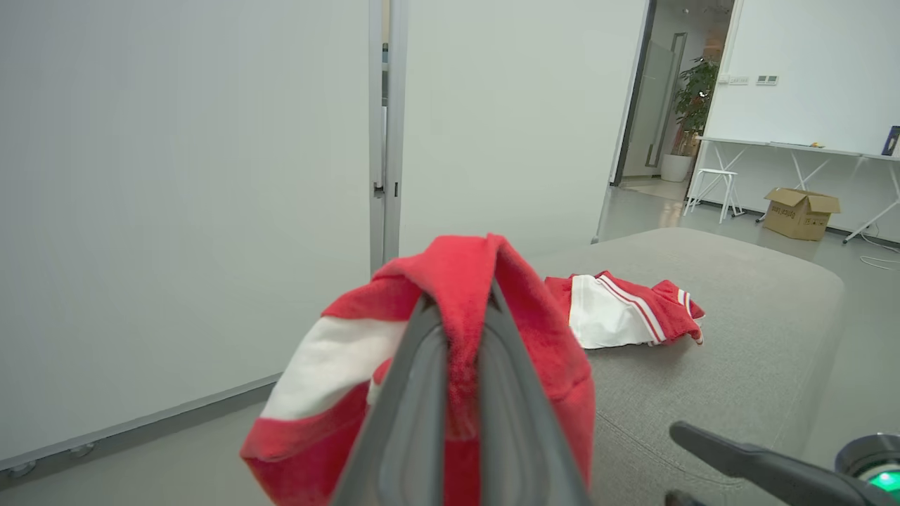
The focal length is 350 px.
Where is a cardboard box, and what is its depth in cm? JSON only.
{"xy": [801, 209], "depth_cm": 240.1}
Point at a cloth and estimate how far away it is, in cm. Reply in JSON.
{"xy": [623, 313], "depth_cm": 47.9}
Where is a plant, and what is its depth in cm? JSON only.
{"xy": [695, 95], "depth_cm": 417.2}
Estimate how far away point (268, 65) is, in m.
0.601
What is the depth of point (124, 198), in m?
0.533
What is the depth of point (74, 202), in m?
0.495
